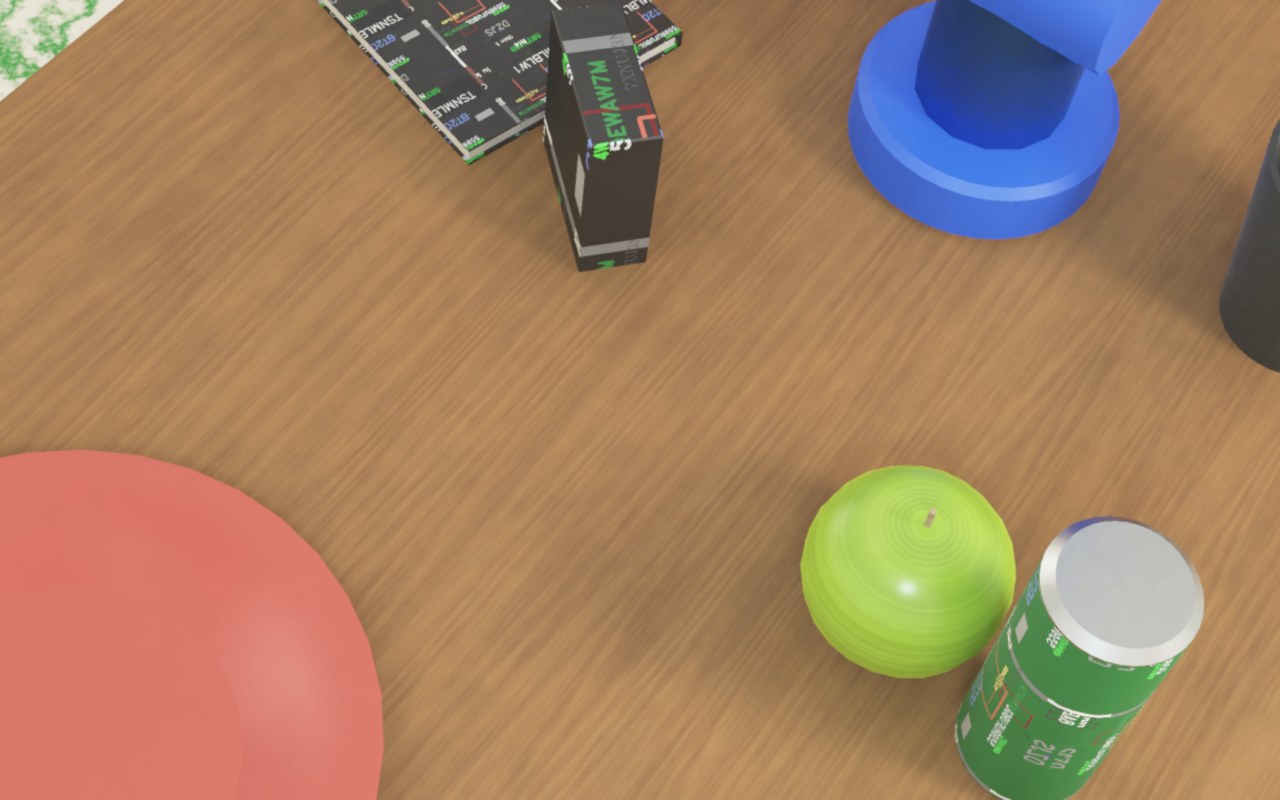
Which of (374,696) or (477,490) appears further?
(477,490)

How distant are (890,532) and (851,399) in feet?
0.401

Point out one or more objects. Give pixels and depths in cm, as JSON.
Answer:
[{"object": "can", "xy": [1078, 658], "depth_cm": 62.6}]

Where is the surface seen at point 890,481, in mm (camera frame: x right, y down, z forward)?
(91, 30, 721)

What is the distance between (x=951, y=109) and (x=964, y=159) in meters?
0.022

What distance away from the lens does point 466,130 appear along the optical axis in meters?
0.863

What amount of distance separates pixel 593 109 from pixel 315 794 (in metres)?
0.281

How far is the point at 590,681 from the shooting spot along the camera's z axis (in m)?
0.742

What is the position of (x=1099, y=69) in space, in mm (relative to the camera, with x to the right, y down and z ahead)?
(179, -129, 775)

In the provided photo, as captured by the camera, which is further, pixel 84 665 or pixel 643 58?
pixel 643 58

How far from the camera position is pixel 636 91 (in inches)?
30.91

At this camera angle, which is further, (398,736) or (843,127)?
(843,127)

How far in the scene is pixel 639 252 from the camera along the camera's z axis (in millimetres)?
838

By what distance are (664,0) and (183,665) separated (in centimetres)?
38.9

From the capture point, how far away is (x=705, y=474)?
79.3 centimetres

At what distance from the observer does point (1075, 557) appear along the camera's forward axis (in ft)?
2.078

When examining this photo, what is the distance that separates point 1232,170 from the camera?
0.900m

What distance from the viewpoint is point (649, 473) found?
31.17 inches
